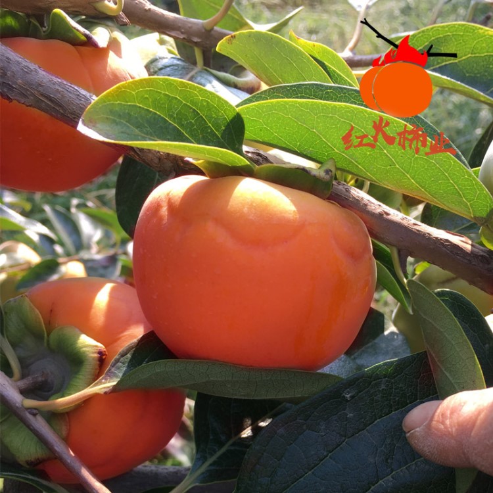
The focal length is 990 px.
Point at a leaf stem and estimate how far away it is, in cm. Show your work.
Position in the image: (67, 399)
Edge pixels: (25, 407), (114, 385)
Span in pixels = sqrt((114 - 25)^2 + (407 - 385)^2) = 92 px
Physical span ≈ 3.2 cm
Depth = focal length * physical span / span in pixels = 990 * 3.2 / 92 = 34.4 cm
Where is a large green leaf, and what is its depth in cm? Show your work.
Position in the image: (205, 376)
Edge pixels: (110, 364), (339, 380)
Span in pixels = sqrt((339 - 110)^2 + (380 - 364)^2) = 230 px
Physical span ≈ 7.5 cm
Depth = focal length * physical span / span in pixels = 990 * 7.5 / 230 = 32.3 cm
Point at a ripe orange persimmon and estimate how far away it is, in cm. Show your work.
Position in the image: (252, 273)
Edge pixels: (135, 243), (370, 300)
Span in pixels = sqrt((370 - 135)^2 + (300 - 243)^2) = 242 px
Physical span ≈ 7.4 cm
Depth = focal length * physical span / span in pixels = 990 * 7.4 / 242 = 30.3 cm
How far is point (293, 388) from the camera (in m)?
0.33
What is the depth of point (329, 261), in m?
0.30
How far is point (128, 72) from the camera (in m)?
0.39
